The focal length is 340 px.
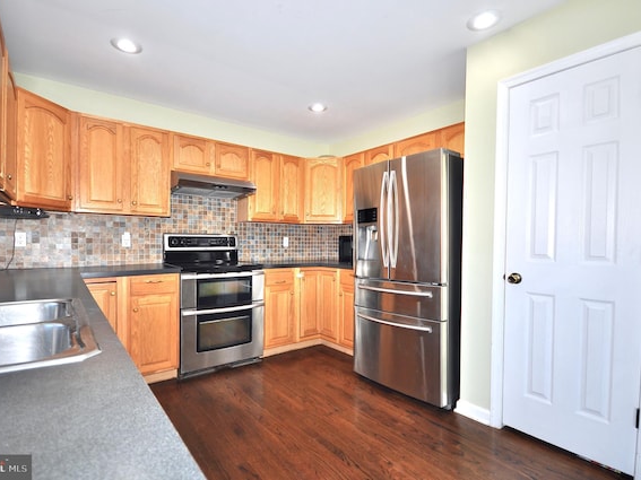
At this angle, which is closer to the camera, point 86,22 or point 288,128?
point 86,22

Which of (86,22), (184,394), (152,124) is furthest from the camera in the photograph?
(152,124)

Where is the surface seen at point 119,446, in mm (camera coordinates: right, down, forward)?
(-269, 276, 451)

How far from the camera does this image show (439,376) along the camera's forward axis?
232 cm

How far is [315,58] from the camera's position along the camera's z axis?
237 cm

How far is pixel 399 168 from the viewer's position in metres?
2.57

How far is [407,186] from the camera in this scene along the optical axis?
8.27 ft

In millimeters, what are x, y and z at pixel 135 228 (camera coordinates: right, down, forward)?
(-1718, -104, 3130)

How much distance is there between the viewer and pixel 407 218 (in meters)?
2.51

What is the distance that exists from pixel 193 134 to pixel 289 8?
6.20ft

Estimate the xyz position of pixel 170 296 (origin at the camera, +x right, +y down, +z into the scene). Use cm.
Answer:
(-123, 46, 277)

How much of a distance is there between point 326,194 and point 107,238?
2243 millimetres

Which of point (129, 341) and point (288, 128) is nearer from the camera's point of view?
point (129, 341)

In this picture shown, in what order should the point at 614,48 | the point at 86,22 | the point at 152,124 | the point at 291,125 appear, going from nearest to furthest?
the point at 614,48 → the point at 86,22 → the point at 152,124 → the point at 291,125

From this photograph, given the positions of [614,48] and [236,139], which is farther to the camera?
[236,139]

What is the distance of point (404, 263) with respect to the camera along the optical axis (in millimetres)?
2526

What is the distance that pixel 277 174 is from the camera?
3724 mm

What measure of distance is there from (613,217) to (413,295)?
120 centimetres

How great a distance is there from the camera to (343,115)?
3.47 m

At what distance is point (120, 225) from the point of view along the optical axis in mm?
3062

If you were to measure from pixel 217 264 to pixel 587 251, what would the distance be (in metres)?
2.81

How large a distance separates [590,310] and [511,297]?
14.9 inches

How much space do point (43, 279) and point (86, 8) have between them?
1.56 meters
